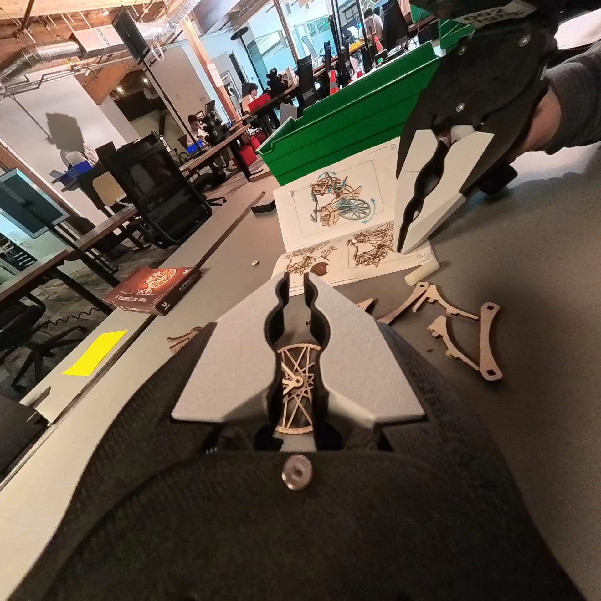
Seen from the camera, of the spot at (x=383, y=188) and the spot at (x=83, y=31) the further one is the spot at (x=83, y=31).
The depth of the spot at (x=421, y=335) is 18 centimeters.
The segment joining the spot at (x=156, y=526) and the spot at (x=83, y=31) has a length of 718 centimeters.
